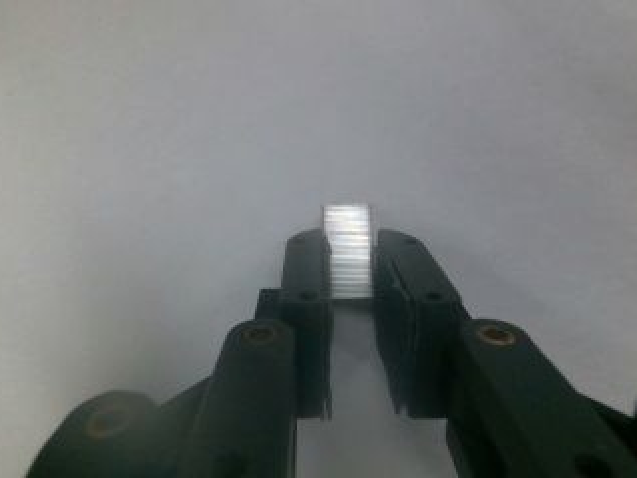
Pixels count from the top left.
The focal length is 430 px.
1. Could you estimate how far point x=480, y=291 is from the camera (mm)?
approx. 111 mm
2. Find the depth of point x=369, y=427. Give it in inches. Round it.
approx. 4 in
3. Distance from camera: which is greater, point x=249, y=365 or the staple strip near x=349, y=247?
the staple strip near x=349, y=247
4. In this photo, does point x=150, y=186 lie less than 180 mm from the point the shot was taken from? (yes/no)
yes
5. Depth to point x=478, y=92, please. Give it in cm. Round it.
approx. 12 cm
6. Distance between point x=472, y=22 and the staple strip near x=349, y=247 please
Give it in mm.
approx. 85 mm
